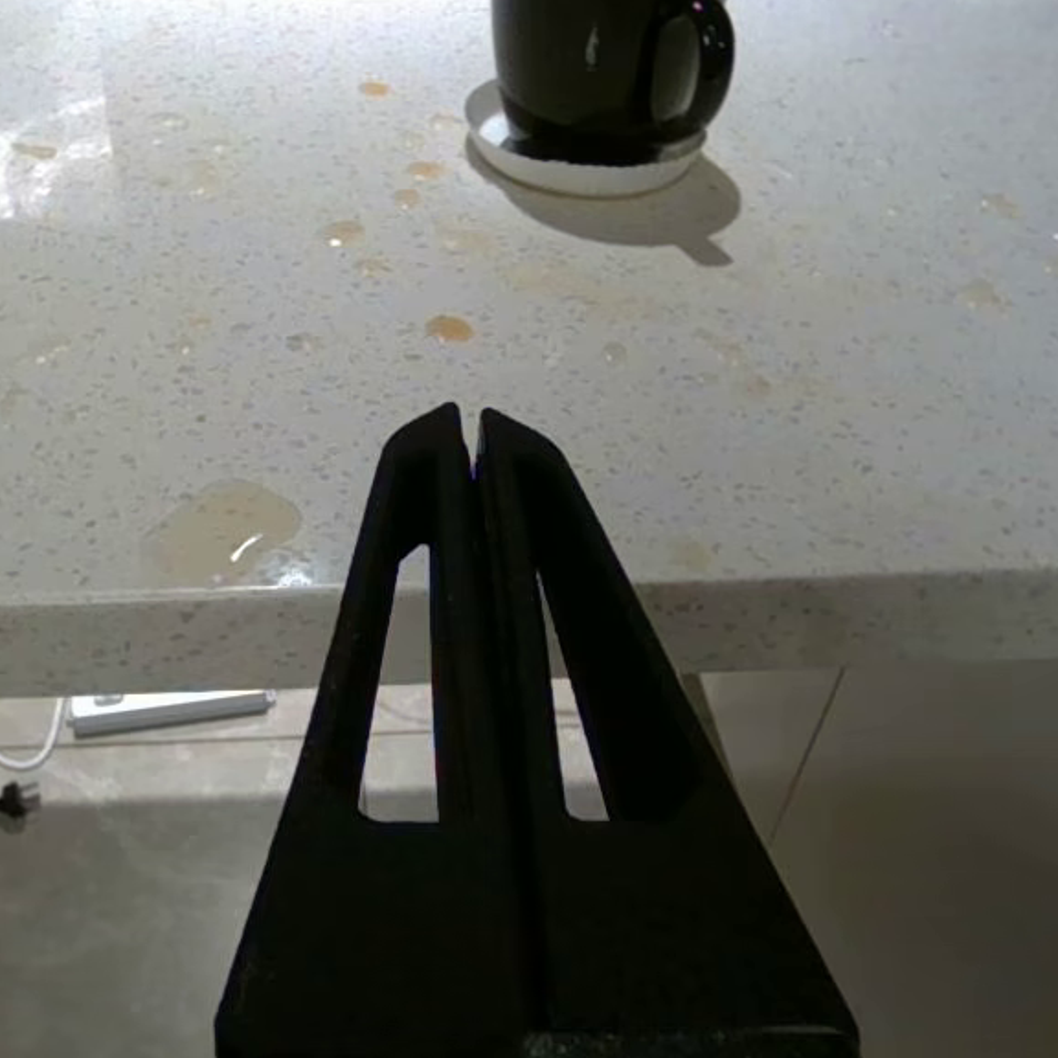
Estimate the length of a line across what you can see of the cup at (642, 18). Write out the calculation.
Real span ≈ 9.0 cm
Opposite edges: (493, 12), (730, 22)
Span in the image = √((730 - 493)² + (22 - 12)²) = 237 px
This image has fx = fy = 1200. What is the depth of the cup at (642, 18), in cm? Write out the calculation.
Distance from the camera = focal length · real span / span in the image = 1200 · 9.0 / 237 = 45.6 cm
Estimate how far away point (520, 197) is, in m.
0.483
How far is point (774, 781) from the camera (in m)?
1.065
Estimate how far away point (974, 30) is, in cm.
62.5
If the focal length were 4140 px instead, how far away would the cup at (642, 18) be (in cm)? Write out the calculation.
Distance from the camera = focal length · real span / span in the image = 4140 · 9.0 / 237 = 157.2 cm
